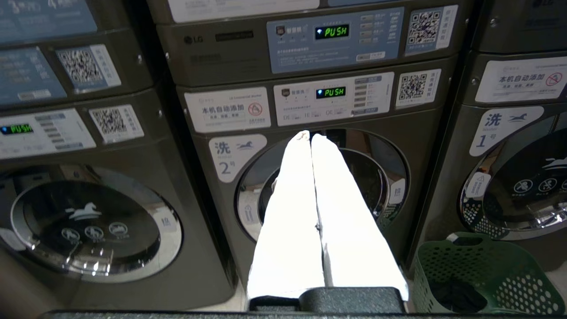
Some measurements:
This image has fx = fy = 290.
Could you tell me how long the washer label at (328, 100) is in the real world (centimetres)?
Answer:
28cm
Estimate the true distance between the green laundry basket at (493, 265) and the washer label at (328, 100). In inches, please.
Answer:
39in
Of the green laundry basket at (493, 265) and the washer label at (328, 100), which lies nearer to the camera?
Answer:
the washer label
